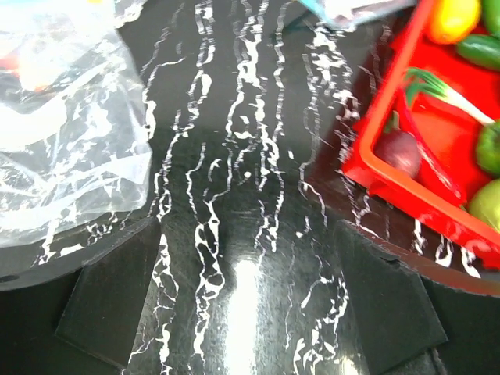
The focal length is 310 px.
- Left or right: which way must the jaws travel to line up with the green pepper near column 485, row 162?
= right
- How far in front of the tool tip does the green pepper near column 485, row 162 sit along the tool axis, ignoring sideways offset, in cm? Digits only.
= 19.9
